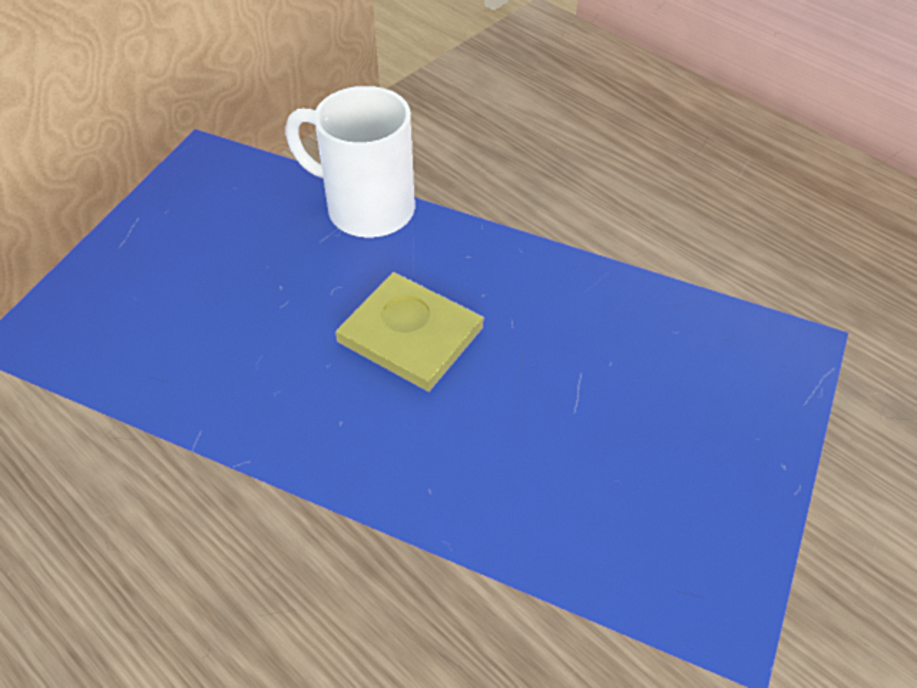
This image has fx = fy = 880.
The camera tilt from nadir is 39 degrees.
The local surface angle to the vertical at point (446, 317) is 90 degrees.
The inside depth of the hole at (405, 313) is 0.004 metres.
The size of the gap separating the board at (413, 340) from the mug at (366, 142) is 0.052 metres.
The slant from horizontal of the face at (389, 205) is 90 degrees.
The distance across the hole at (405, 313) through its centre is 0.035 metres.
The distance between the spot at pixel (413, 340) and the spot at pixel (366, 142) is 0.148 metres.
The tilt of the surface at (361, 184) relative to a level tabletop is 90 degrees.
